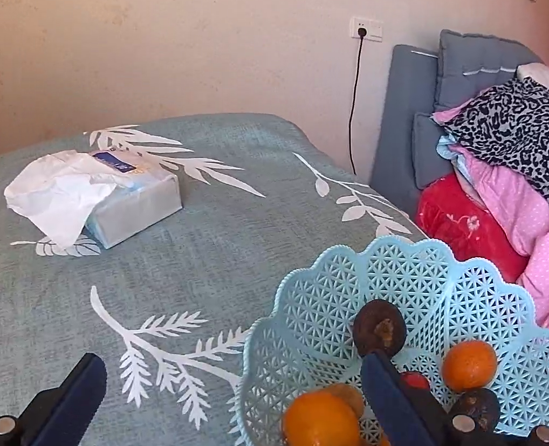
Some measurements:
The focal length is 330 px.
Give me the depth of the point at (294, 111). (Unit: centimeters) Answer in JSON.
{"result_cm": 123.5}
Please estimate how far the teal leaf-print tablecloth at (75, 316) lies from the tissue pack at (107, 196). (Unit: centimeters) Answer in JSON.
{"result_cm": 10.2}
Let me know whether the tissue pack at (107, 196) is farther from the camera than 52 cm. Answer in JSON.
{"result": false}
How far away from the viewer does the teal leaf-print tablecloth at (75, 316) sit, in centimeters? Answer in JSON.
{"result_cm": 21.3}
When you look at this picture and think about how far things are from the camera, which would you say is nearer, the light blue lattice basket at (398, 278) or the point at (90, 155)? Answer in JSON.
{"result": "light blue lattice basket at (398, 278)"}
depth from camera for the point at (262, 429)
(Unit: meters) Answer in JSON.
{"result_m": 0.133}
